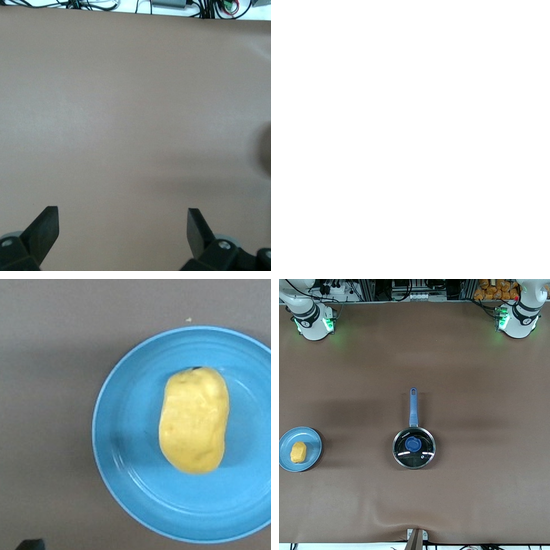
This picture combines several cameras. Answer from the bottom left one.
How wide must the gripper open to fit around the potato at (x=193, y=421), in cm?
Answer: Approximately 5.6cm
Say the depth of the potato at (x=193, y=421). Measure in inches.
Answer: Approximately 13.7in
